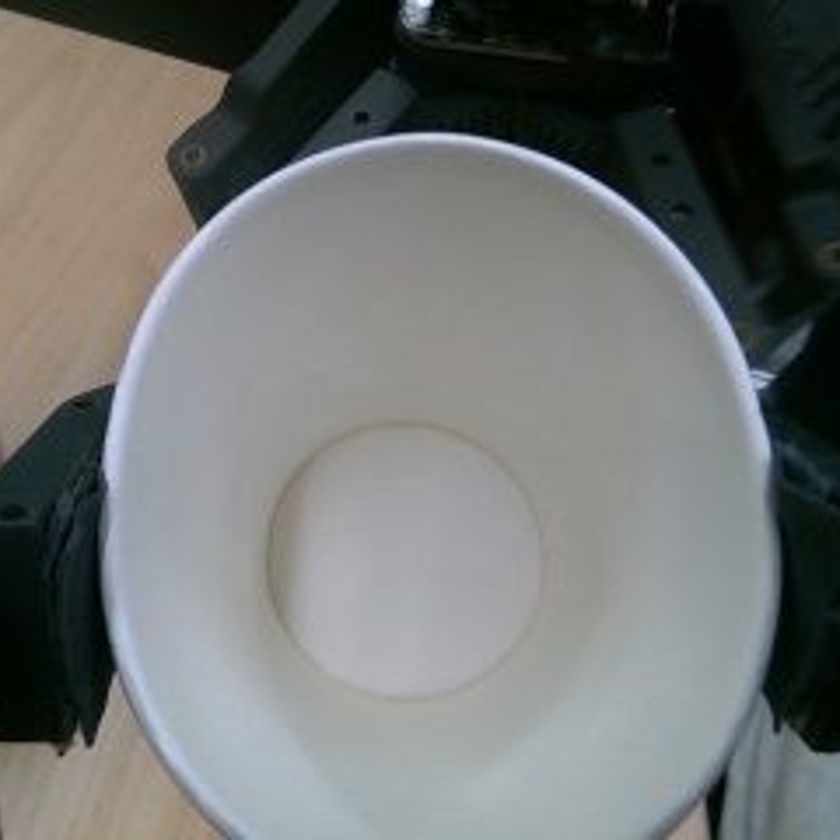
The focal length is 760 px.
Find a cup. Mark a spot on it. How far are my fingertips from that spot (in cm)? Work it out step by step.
Where the fingertips would meet: pixel (393, 471), depth ≈ 11.4 cm
Cup: pixel (428, 509), depth ≈ 13.2 cm
Ahead = object depth - fingertip depth = 13.2 - 11.4 = 1.8 cm
Right of the fingertips ≈ 0.8 cm
Down from the fingertips ≈ 0.8 cm
Total distance = √(ahead² + right² + down²) = √(1.8² + 0.8² + 0.8²) = 2.1 cm
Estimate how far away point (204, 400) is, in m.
0.094
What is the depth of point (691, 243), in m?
0.129
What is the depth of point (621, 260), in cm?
8.6
